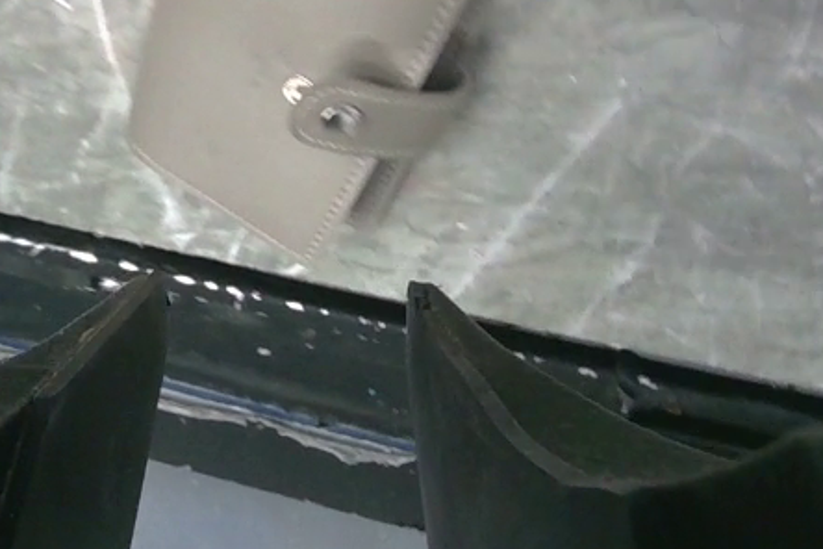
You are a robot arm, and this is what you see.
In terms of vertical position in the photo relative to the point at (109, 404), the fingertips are further up.
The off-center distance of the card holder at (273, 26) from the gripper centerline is 0.4 cm to the left.
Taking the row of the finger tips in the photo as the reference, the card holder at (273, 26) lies above it.
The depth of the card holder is 20.1 cm.
